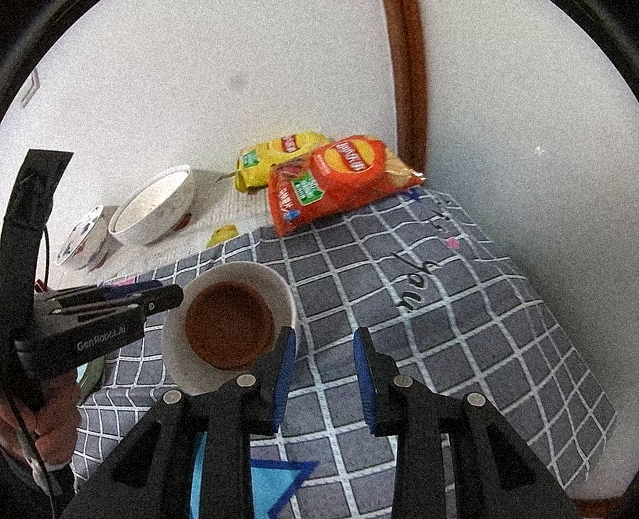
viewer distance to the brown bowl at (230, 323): 19 cm
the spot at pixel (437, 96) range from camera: 34 cm
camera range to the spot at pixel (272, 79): 35 cm
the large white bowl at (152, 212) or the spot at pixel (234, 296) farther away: the large white bowl at (152, 212)
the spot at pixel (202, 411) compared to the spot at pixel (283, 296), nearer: the spot at pixel (202, 411)
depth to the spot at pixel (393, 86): 40 cm
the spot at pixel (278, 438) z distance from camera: 16 cm
